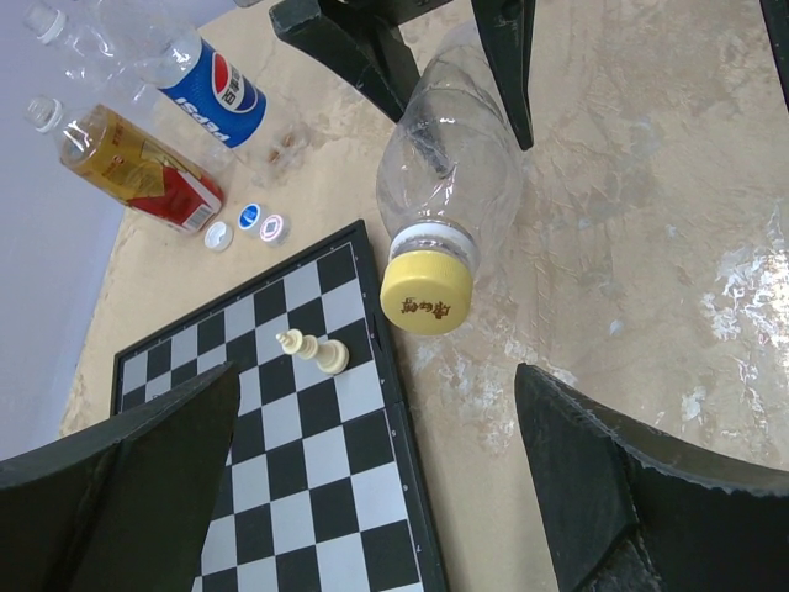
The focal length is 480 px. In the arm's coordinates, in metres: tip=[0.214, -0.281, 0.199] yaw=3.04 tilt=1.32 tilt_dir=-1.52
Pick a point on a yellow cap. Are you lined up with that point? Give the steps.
Yellow cap: pixel (425, 290)
Going straight down, the gripper lands at: (539, 449)
Error right in the picture: about 0.018 m, after correcting for the viewing angle (in raw pixels, the point is left of the landing spot)
Error up in the picture: about 0.026 m
Picture right, in the arm's axes = (cos(yaw), sin(yaw)) = (cos(3.04), sin(3.04)) = (-0.995, 0.101)
Picture up, in the arm's axes = (-sin(yaw), cos(yaw)) = (-0.101, -0.995)
Move = error right * picture right + error up * picture up = 0.018 * (-0.995, 0.101) + 0.026 * (-0.101, -0.995) = (-0.021, -0.024) m
New position = tip + move = (0.214, -0.281) + (-0.021, -0.024) = (0.193, -0.305) m
Length of the move = sqrt((-0.021)^2 + (-0.024)^2) = 0.032 m
Lined up (within 0.02 m)? 0.032 >= 0.02, so no
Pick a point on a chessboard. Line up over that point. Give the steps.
Chessboard: pixel (322, 508)
Going straight down, the gripper lands at: (539, 449)
Error right in the picture: about -0.146 m
Error up in the picture: about -0.032 m
Picture right, in the arm's axes = (cos(yaw), sin(yaw)) = (cos(3.04), sin(3.04)) = (-0.995, 0.101)
Picture up, in the arm's axes = (-sin(yaw), cos(yaw)) = (-0.101, -0.995)
Move = error right * picture right + error up * picture up = -0.146 * (-0.995, 0.101) + (-0.032) * (-0.101, -0.995) = (0.149, 0.017) m
New position = tip + move = (0.214, -0.281) + (0.149, 0.017) = (0.363, -0.264) m
Length of the move = sqrt(0.149^2 + 0.017^2) = 0.150 m
Lined up to begin with (within 0.02 m)? 0.150 >= 0.02, so no
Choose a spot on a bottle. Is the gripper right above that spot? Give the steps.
Bottle: pixel (450, 178)
Going straight down, the gripper lands at: (539, 449)
Error right in the picture: about 0.027 m, after correcting for the viewing angle (in raw pixels, the point is left of the landing spot)
Error up in the picture: about 0.070 m
Picture right, in the arm's axes = (cos(yaw), sin(yaw)) = (cos(3.04), sin(3.04)) = (-0.995, 0.101)
Picture up, in the arm's axes = (-sin(yaw), cos(yaw)) = (-0.101, -0.995)
Move = error right * picture right + error up * picture up = 0.027 * (-0.995, 0.101) + 0.070 * (-0.101, -0.995) = (-0.034, -0.067) m
New position = tip + move = (0.214, -0.281) + (-0.034, -0.067) = (0.180, -0.348) m
Length of the move = sqrt((-0.034)^2 + (-0.067)^2) = 0.075 m
Lined up (within 0.02 m)? 0.075 >= 0.02, so no
